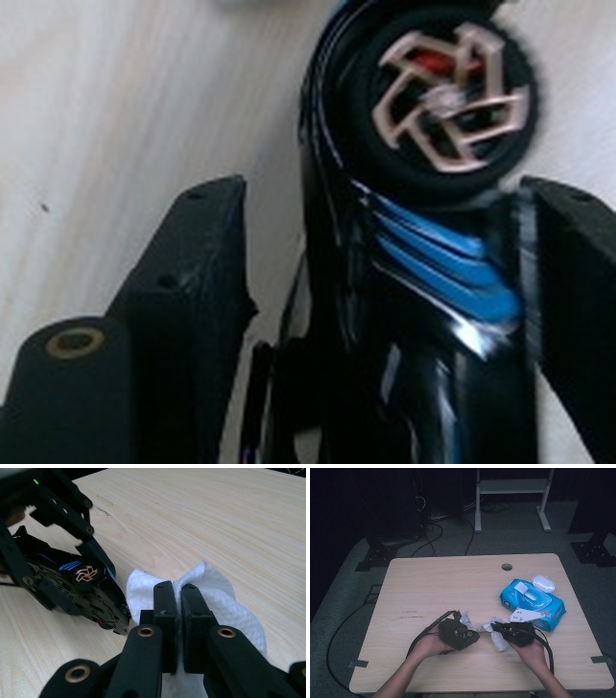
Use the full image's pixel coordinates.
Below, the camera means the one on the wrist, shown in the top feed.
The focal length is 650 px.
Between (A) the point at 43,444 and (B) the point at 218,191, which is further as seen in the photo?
(B) the point at 218,191

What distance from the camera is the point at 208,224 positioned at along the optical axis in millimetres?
86

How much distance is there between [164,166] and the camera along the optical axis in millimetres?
139

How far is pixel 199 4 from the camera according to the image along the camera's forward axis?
0.463 feet

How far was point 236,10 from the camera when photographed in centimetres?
14.1

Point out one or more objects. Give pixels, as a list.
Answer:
- black toy car [410,275]

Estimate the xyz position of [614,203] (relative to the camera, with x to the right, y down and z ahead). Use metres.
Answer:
(0.062, -0.006, 0.131)

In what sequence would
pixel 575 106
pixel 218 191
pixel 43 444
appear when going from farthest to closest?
pixel 575 106 → pixel 218 191 → pixel 43 444

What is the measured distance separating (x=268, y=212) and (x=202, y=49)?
0.039 meters

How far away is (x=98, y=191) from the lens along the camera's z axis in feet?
0.457

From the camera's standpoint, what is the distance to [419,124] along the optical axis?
0.080m

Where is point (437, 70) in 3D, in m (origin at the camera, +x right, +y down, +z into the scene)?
(0.016, -0.020, 0.080)

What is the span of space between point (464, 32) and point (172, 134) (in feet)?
0.253

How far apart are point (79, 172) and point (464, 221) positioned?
0.091 meters

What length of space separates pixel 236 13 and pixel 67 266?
0.213ft

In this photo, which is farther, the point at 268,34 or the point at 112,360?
the point at 268,34

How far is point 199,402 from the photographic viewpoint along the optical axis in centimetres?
7.5

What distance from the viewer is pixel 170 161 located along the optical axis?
13.9 cm
